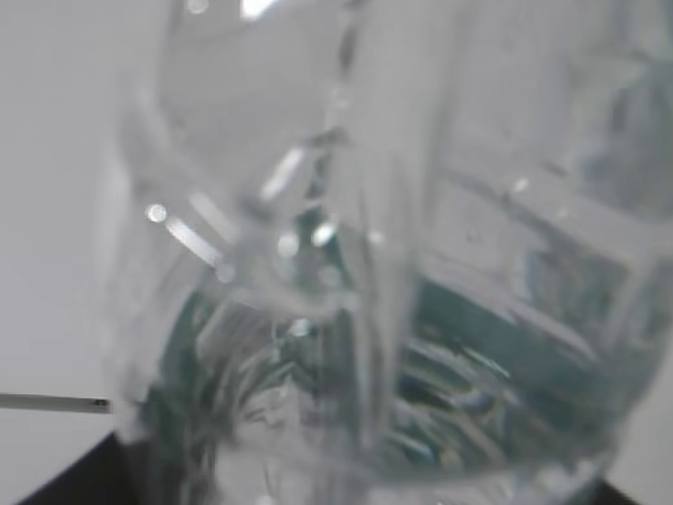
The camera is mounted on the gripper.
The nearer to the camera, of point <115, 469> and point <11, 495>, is point <115, 469>.
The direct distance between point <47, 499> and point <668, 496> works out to thirty centimetres.
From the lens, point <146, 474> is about eight centimetres away.
